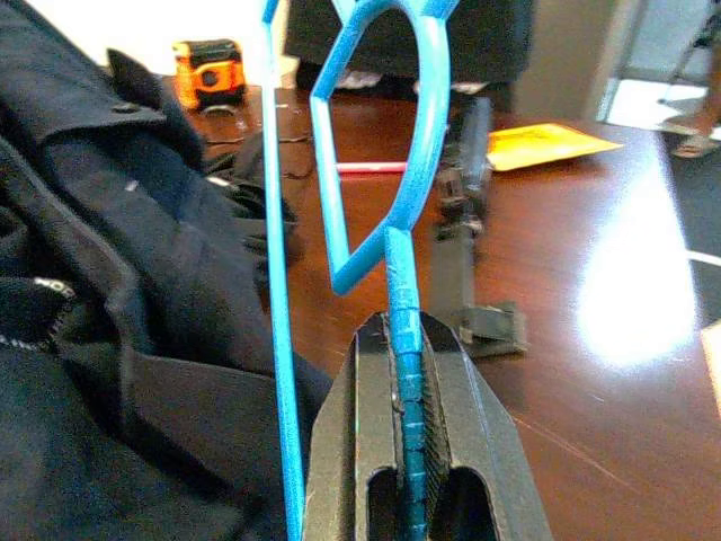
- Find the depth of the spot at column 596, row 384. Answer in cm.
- 25 cm
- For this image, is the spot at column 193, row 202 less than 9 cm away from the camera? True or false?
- False
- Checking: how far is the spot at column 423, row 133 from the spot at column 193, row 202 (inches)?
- 6 in
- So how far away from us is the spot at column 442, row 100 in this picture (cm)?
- 10 cm
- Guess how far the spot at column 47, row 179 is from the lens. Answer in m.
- 0.17 m
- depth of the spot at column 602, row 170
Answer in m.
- 0.46 m
